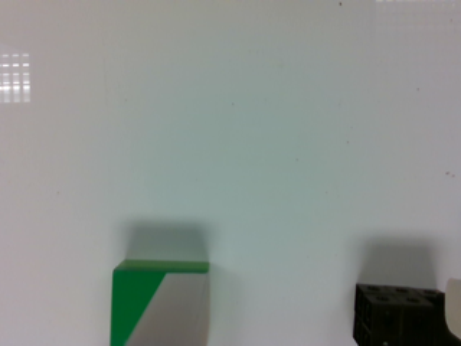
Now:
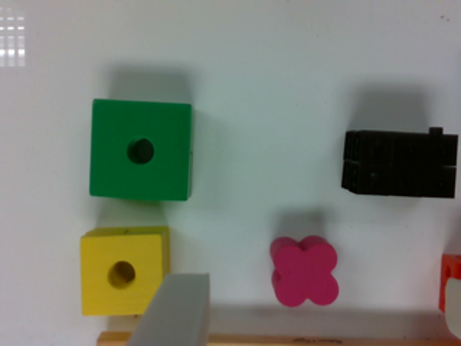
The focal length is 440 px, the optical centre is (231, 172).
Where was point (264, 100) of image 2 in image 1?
[276, 252]
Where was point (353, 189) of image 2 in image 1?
out of view
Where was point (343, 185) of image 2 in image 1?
[355, 337]
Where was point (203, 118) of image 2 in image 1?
[217, 271]
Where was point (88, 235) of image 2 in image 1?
out of view
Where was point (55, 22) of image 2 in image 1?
[75, 182]
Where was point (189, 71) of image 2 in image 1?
[203, 226]
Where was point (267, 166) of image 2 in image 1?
[280, 316]
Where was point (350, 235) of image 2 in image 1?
out of view
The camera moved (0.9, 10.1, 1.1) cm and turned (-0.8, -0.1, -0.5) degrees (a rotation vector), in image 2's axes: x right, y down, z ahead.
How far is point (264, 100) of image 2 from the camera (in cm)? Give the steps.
Match in image 1: (276, 252)
Lens distortion: small
With the camera's turn undone = (276, 252) rotated by (0.8, 0.1, 0.5) degrees = (276, 246)
Shift in y = 246 − 100 = 146 px
Pixels from centre = 246 − 172 = 74 px
Depth = (focal length × move down − pixels from centre × move ahead) ÷ shift = (440 × 10.1 − 74 × 1.1) ÷ 146 = (4444 − 81.4) ÷ 146 = 4362.6 ÷ 146 = 29.9 cm
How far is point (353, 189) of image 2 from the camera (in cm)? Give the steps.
Match in image 1: out of view, so can't triangulate
Estimated depth ≈ 27.4 cm
